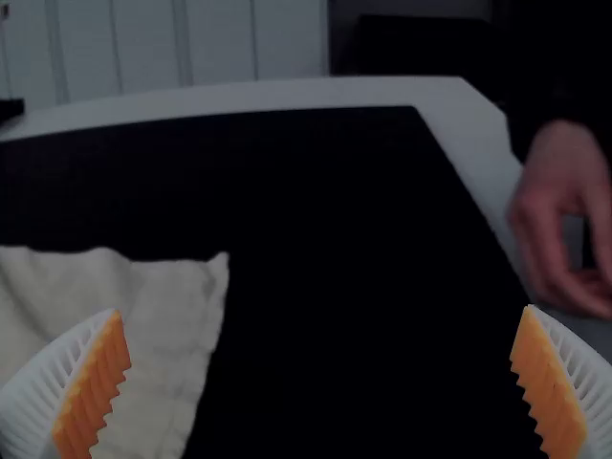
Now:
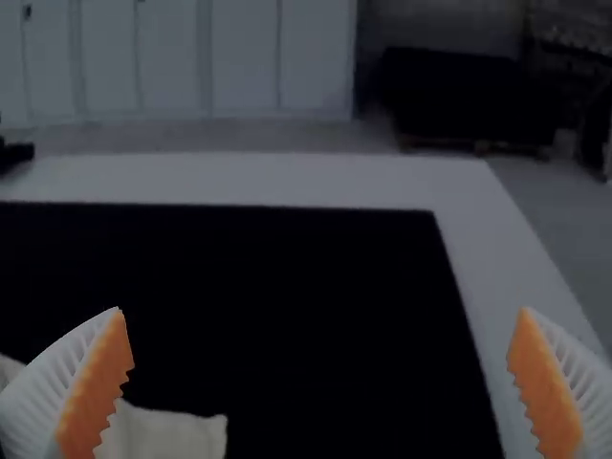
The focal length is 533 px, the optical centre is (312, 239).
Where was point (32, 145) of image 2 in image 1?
[21, 101]
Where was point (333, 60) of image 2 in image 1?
[307, 31]
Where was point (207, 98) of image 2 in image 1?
[185, 79]
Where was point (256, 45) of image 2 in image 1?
[231, 22]
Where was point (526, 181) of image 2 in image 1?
hidden
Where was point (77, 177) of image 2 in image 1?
[69, 117]
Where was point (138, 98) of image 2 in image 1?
[118, 85]
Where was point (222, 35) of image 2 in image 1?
[197, 16]
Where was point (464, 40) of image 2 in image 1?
[434, 5]
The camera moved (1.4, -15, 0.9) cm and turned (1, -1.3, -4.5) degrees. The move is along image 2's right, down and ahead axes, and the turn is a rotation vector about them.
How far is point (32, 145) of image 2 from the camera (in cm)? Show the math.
Match in image 1: (21, 101)
Lens distortion: too large to triangulate
Depth ≈ 107.4 cm
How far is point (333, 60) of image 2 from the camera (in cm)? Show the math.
Match in image 1: (307, 31)
Lens distortion: too large to triangulate
Depth ≈ 333.6 cm
